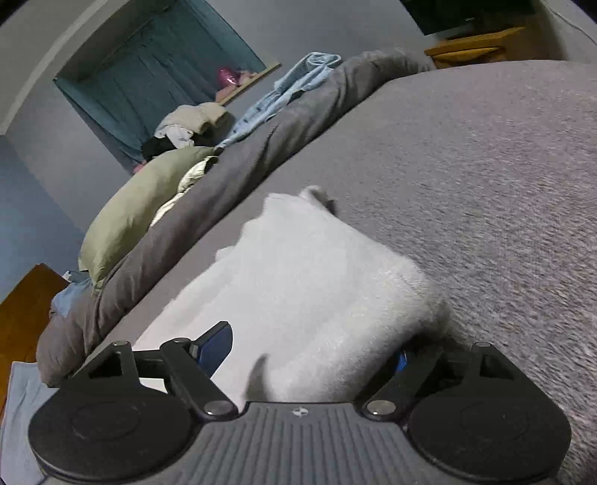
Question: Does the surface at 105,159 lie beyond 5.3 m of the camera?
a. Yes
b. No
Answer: b

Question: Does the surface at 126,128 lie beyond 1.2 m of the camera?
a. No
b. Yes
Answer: b

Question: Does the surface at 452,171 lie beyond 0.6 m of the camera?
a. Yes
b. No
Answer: b

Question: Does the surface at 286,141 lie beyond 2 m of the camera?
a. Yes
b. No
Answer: b

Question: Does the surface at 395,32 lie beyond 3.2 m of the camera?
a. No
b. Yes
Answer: a

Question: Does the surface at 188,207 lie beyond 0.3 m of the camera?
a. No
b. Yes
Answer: b

